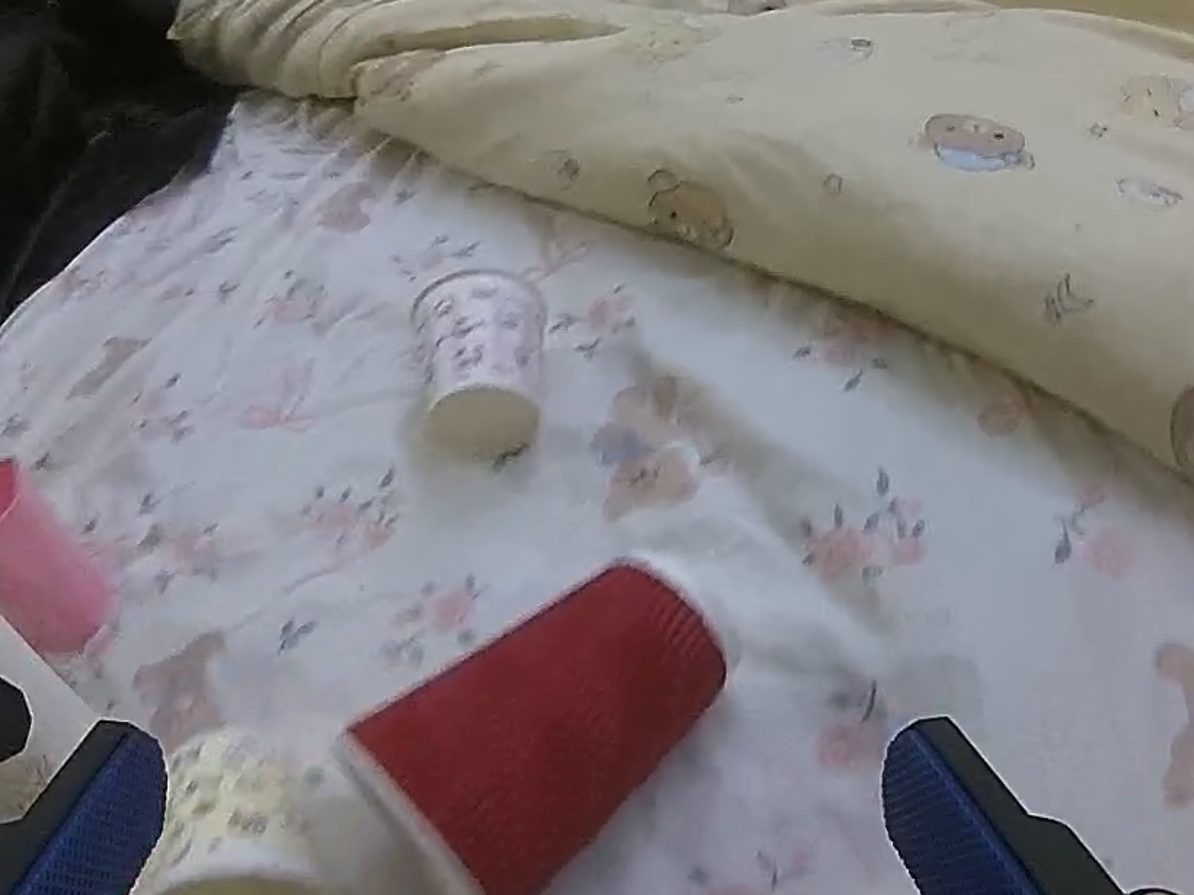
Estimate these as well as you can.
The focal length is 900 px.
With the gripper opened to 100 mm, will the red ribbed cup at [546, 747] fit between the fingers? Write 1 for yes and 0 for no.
1
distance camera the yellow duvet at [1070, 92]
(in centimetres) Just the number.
37.1
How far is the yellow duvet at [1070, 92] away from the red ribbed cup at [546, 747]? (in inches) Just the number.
16.1
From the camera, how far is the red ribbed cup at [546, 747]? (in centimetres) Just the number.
26.2
